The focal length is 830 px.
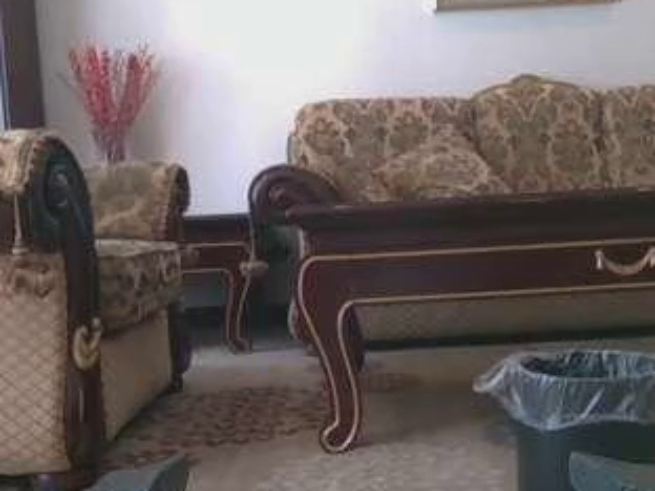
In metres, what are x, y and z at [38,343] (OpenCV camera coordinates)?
(-0.524, 0.179, 1.504)

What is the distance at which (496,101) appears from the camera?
11.402 ft

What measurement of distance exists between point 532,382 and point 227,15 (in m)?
2.976

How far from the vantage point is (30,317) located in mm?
1504

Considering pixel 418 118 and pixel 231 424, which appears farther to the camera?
pixel 418 118

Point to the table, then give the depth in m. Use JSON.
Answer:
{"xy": [651, 217], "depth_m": 1.653}

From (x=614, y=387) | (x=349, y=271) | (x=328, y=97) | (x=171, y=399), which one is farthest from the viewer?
(x=328, y=97)

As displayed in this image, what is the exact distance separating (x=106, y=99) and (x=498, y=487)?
8.839 ft

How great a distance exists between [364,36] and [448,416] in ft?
7.318

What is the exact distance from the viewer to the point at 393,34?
3.721 m

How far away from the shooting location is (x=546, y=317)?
2.819 meters

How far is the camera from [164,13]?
3748 mm

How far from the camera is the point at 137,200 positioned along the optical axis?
2.277m

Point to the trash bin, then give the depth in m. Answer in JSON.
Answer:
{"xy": [586, 420], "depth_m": 1.039}

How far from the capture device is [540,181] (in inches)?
126.98

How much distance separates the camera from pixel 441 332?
2.845 meters

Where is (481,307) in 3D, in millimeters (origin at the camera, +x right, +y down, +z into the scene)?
(517, 210, 2762)

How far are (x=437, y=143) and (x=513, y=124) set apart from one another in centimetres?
34.6

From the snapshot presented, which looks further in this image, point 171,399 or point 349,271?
point 171,399
